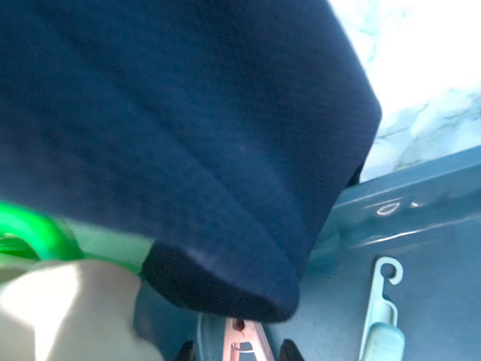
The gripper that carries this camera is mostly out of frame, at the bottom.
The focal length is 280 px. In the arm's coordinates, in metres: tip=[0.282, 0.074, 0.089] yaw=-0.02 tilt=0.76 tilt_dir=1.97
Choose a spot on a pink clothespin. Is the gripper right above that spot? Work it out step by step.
Pink clothespin: at (243, 331)
Spot straight below the gripper: (277, 319)
Gap right in the image ≈ -0.017 m
Gap up in the image ≈ -0.005 m
Image right, in the arm's axes = (cos(yaw), sin(yaw)) = (cos(-0.02), sin(-0.02)) = (1.000, -0.020)
Image up, in the arm's axes = (-sin(yaw), cos(yaw)) = (0.020, 1.000)
Move = gap right × image right + gap up × image up = -0.017 × (1.000, -0.020) + (-0.005) × (0.020, 1.000) = (-0.017, -0.005) m
New position = tip + move = (0.282, 0.074) + (-0.017, -0.005) = (0.265, 0.069) m
Length of the move = √((-0.017)² + (-0.005)²) = 0.018 m
Lined up (within 0.02 m)? 0.018 < 0.02, so yes
